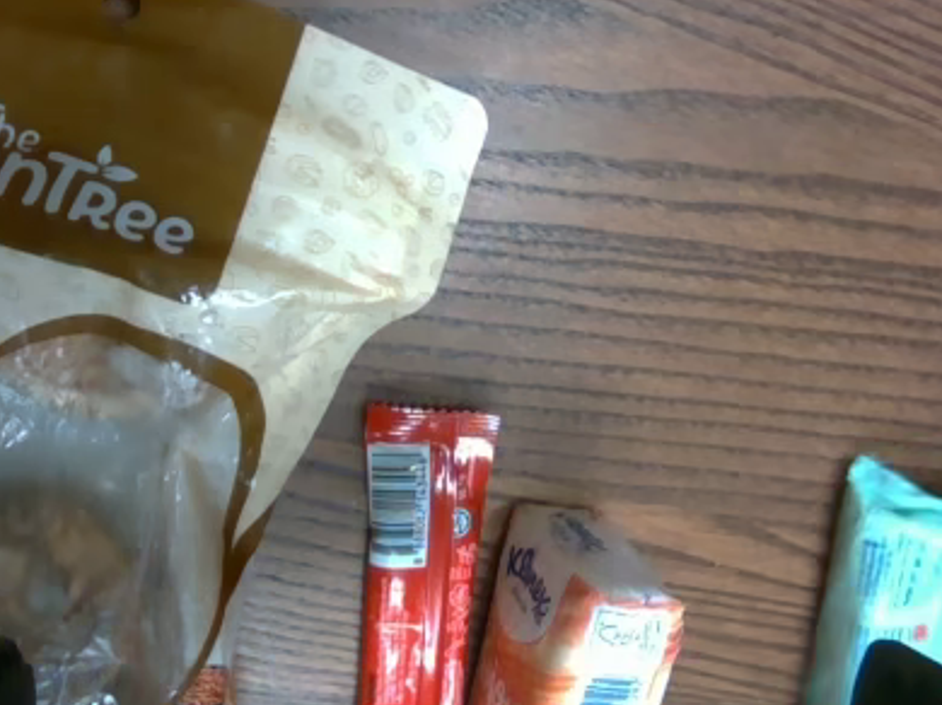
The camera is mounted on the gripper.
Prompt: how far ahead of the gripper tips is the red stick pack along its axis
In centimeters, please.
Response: ~10.0 cm

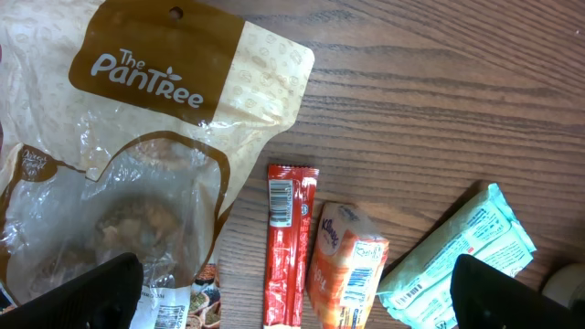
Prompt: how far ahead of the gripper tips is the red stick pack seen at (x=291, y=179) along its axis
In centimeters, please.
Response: ~10.1 cm

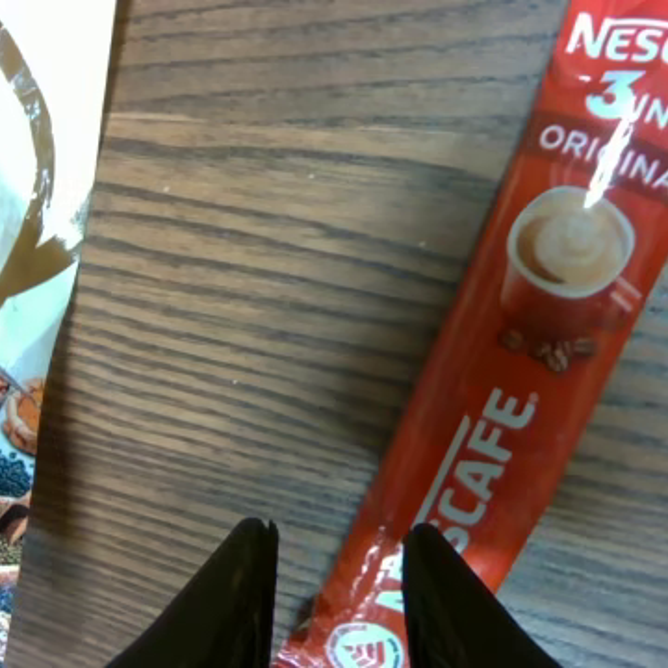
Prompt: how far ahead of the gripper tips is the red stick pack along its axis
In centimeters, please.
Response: ~2.6 cm

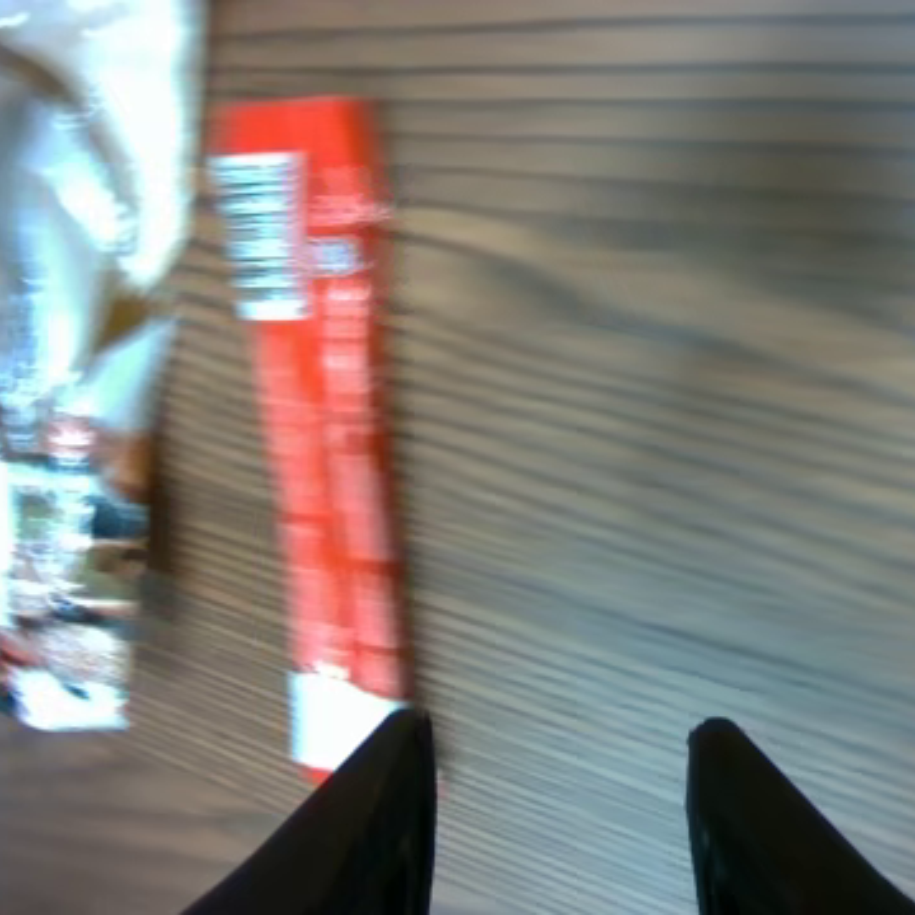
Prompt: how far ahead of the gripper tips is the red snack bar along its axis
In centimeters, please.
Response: ~9.5 cm

